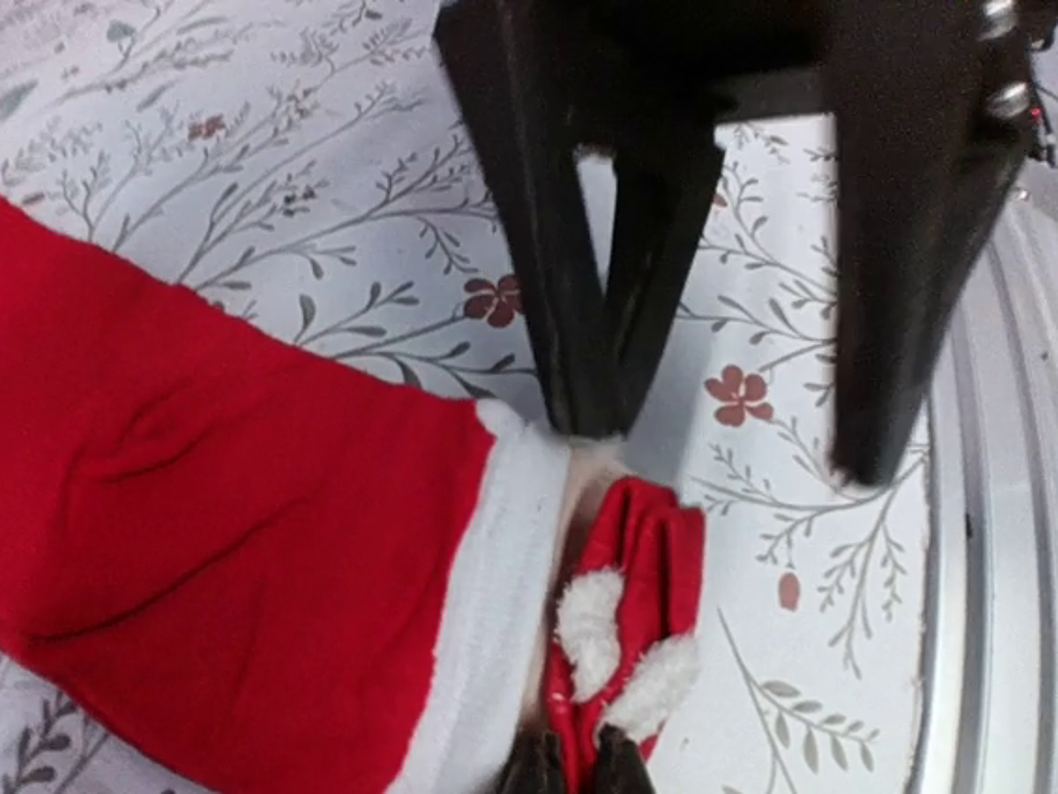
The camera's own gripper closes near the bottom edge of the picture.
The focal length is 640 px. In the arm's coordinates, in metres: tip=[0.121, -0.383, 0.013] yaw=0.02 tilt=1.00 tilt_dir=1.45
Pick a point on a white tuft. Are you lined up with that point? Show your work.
White tuft: at (588, 632)
Going straight down, the gripper lands at: (579, 763)
Error right in the picture ≈ -0.001 m
Error up in the picture ≈ 0.020 m
Picture right, in the arm's axes = (cos(yaw), sin(yaw)) = (cos(0.02), sin(0.02)) = (1.000, 0.020)
Picture up, in the arm's axes = (-sin(yaw), cos(yaw)) = (-0.020, 1.000)
Move = error right · picture right + error up · picture up = -0.001 · (1.000, 0.020) + 0.020 · (-0.020, 1.000) = (-0.001, 0.020) m
New position = tip + move = (0.121, -0.383) + (-0.001, 0.020) = (0.120, -0.363) m
Distance to move = √((-0.001)² + 0.020²) = 0.02002 m
Lined up (within 0.02 m)? 0.02002 ≥ 0.02, so no
